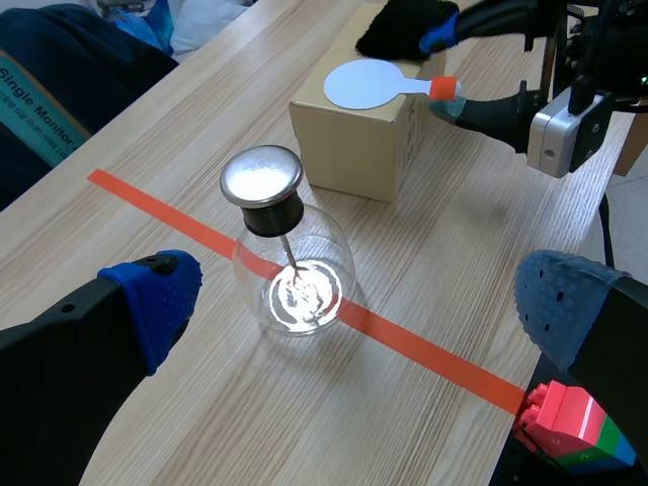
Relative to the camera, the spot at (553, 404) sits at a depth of 261 mm.
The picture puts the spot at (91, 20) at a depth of 621 mm.
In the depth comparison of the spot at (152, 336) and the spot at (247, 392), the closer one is the spot at (152, 336).
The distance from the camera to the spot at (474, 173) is 404 mm.
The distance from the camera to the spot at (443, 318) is 328 mm.
